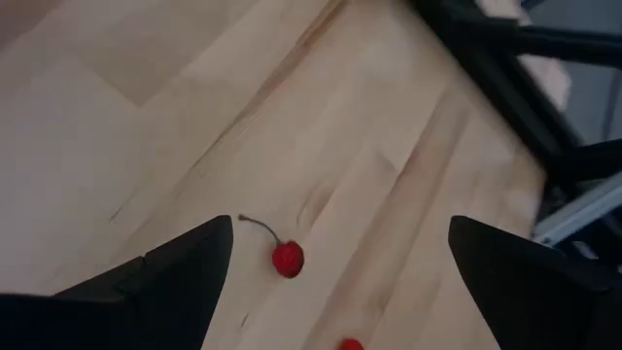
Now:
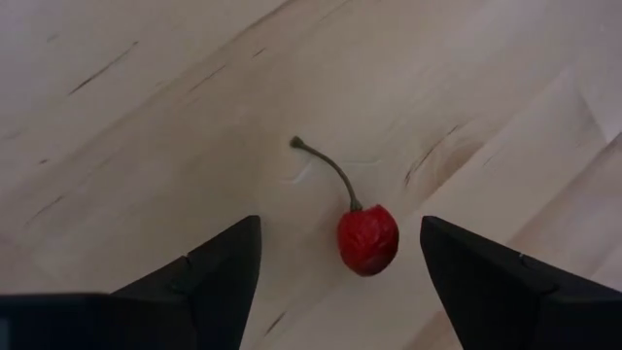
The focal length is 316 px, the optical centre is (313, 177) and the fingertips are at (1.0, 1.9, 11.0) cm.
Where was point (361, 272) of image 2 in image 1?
[287, 276]
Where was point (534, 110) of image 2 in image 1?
[354, 167]
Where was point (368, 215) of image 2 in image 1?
[286, 246]
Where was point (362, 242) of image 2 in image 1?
[285, 261]
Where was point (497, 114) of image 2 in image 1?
[335, 173]
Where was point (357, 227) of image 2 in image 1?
[281, 253]
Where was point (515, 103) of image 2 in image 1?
[343, 166]
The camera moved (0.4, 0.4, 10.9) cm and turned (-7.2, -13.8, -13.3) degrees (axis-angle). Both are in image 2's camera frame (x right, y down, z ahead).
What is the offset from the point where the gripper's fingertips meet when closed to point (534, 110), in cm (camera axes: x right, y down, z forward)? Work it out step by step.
In image 1: (354, 167)
Lens distortion: small
Corrected for the turn = (354, 167) rotated by (7.2, 13.8, 13.3) degrees = (442, 145)
Shift in x = 442 - 534 = -92 px
Pixels from centre = 442 - 313 = 129 px
Depth = (focal length · move right - pixels from centre · move ahead) / shift = (316 · 0.4 - 129 · 10.9) / (-92) = (126.4 - 1406.1) / (-92) = -1279.7 / (-92) = 13.9 cm
Right of the camera ≈ 9.9 cm
Down from the camera ≈ -3.0 cm
Offset = (right, down, depth) - fingertips = (9.9, -3.0, 13.9) - (1.0, 1.9, 11.0) = (8.9, -4.9, 2.9) cm
Between the fingers? no
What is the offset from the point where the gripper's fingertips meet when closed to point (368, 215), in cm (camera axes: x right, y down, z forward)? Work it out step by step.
In image 1: (286, 246)
Lens distortion: small, but there's too little parallax to triangulate reliably
Depth ≈ 10.1 cm
Right of the camera = (x - centre x) · depth / focal length = (368 - 313) · 10.1 / 316 = 1.8 cm
Down from the camera = (y - centre y) · depth / focal length = (215 - 177) · 10.1 / 316 = 1.2 cm
Offset = (right, down, depth) - fingertips = (1.8, 1.2, 10.1) - (1.0, 1.9, 11.0) = (0.8, -0.7, -0.9) cm
Between the fingers? yes
